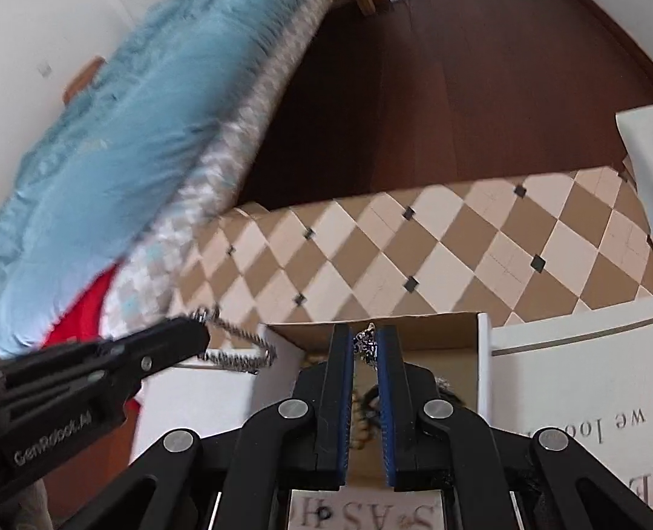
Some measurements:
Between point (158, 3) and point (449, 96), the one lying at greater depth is point (158, 3).
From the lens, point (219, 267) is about 486 mm away.
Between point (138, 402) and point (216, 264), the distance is 273 mm.
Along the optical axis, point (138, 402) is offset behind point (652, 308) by 299 mm.
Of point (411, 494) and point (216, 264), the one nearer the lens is point (411, 494).
